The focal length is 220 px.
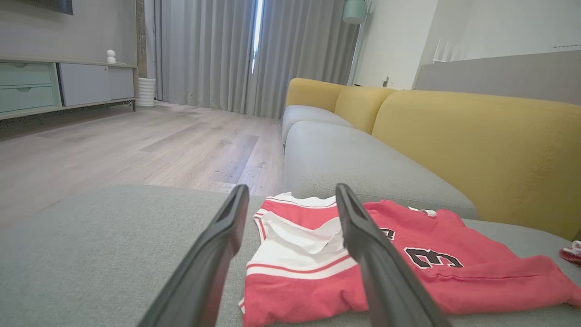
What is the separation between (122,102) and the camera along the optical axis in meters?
2.574

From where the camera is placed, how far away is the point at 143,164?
4.251ft

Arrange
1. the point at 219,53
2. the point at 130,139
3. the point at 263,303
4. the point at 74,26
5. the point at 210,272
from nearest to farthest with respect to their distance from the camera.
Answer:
the point at 210,272, the point at 263,303, the point at 130,139, the point at 74,26, the point at 219,53

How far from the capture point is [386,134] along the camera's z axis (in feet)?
4.602

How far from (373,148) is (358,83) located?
2316mm

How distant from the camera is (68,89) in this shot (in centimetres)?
160.1

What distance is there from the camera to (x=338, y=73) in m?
3.421

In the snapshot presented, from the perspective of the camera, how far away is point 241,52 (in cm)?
326.4

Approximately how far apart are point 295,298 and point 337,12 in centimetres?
386.0

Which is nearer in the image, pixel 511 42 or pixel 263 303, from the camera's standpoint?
pixel 263 303

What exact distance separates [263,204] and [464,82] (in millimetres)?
1457

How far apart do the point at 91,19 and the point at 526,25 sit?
11.362ft

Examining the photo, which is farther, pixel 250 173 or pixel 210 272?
pixel 250 173

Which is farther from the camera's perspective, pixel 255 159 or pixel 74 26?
pixel 74 26

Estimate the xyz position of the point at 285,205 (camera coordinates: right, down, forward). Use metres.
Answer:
(-0.008, 0.056, 0.377)

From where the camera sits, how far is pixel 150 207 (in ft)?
1.096

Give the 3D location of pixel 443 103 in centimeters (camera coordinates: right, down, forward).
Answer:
(68.9, -31.4, 97.7)

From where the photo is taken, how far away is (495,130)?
0.687 m

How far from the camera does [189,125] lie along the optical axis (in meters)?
2.337

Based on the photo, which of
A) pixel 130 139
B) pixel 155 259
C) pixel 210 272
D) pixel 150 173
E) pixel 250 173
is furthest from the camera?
pixel 130 139

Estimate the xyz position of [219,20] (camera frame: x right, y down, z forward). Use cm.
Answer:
(-100.9, -217.7, 309.7)

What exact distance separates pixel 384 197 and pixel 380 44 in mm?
2462

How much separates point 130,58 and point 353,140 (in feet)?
10.178
